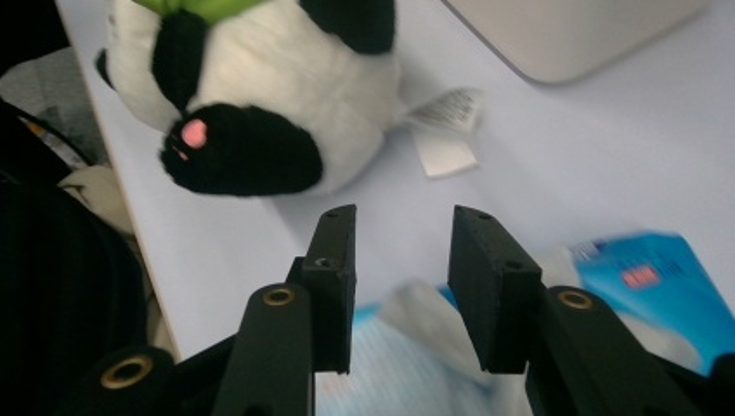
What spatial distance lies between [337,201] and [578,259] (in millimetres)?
153

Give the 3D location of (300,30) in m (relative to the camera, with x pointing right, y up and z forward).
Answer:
(-0.035, 0.094, 0.198)

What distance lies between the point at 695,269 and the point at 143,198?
0.345 metres

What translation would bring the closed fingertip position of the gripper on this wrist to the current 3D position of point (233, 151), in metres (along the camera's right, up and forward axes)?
(-0.071, 0.033, 0.061)

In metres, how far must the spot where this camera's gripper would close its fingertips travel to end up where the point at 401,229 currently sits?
0.138

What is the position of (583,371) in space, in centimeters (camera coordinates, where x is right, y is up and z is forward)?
(3.0, -2.3, 5.3)

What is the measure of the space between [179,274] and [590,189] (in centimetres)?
28.3

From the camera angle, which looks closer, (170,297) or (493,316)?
(493,316)

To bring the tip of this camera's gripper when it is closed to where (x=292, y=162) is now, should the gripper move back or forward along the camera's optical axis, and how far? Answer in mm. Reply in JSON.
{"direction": "forward", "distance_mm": 90}

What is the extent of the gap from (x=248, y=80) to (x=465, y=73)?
17.4cm

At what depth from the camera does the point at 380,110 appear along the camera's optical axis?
0.758 feet

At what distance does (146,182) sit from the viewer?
0.301 metres

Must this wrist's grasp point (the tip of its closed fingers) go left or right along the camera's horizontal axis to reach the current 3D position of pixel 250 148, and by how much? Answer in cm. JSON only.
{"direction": "left", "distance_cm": 6.5}

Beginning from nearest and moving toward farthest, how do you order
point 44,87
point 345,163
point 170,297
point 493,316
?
point 493,316
point 345,163
point 170,297
point 44,87

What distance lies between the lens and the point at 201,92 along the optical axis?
0.667 feet

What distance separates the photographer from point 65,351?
1.050 feet

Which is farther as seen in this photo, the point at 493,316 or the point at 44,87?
the point at 44,87

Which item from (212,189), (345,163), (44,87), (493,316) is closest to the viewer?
(493,316)

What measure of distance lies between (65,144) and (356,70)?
4.160ft

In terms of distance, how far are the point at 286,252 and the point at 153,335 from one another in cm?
22.1

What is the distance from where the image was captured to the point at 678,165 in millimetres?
237

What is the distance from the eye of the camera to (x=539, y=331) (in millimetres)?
70

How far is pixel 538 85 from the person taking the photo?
27.8 centimetres

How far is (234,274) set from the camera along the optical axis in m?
0.257

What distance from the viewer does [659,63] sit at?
10.60 inches

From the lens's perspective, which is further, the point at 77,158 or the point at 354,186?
the point at 77,158

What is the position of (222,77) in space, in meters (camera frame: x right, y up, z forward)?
(-0.076, 0.069, 0.199)
